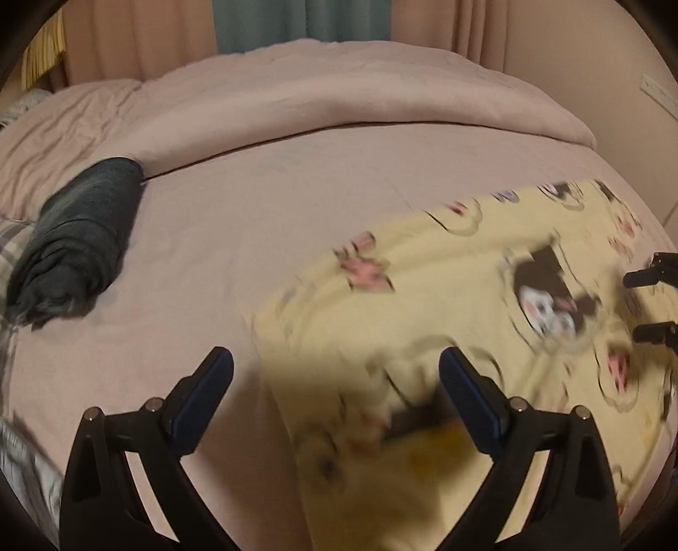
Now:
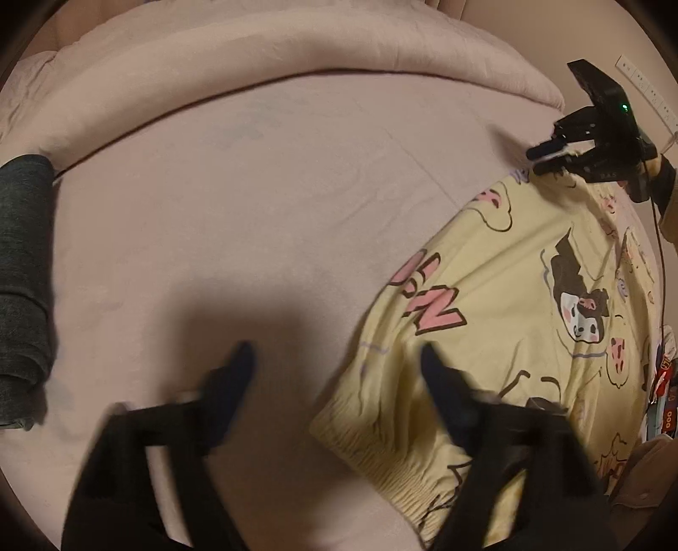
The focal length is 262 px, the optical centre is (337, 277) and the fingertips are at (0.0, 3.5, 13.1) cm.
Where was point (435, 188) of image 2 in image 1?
[399, 203]
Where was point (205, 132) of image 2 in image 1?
[249, 166]
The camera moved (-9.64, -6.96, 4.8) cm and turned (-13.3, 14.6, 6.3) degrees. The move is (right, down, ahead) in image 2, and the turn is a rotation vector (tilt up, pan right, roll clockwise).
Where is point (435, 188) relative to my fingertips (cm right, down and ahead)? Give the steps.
In image 1: (399, 203)
Lens distortion: small
Corrected for the turn = (399, 203) rotated by (13.3, -14.6, -6.3) degrees = (321, 131)
Disparity in x = 321 − 435 = -114 px
Pixels from centre = 321 − 337 = -16 px
Depth = (focal length × move right − pixels from centre × move ahead) / disparity = (262 × (-9.64) − (-16) × 4.8) / (-114) = (-2525.68 − (-76.8)) / (-114) = -2448.88 / (-114) = 21.5 cm
Right of the camera ≈ 8.8 cm
Down from the camera ≈ -8.0 cm
From the fingertips = (right, down, depth) − fingertips = (8.8, -8.0, 21.5) − (0.0, 3.5, 13.1) = (8.8, -11.5, 8.4) cm
Between the fingers? no
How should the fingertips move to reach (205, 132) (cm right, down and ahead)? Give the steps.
In image 1: (249, 166)
Lens distortion: too large to triangulate
Depth by eye ≈ 20.0 cm
Right of the camera ≈ -12.7 cm
Down from the camera ≈ -14.0 cm
From the fingertips = (right, down, depth) − fingertips = (-12.7, -14.0, 20.0) − (0.0, 3.5, 13.1) = (-12.7, -17.5, 6.9) cm
Between the fingers? no
